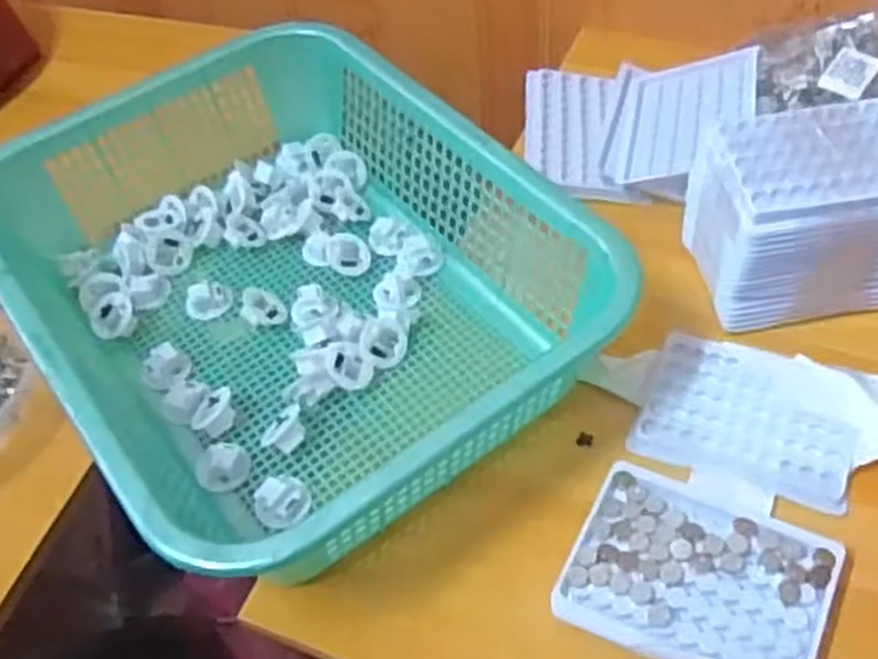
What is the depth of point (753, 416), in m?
0.53
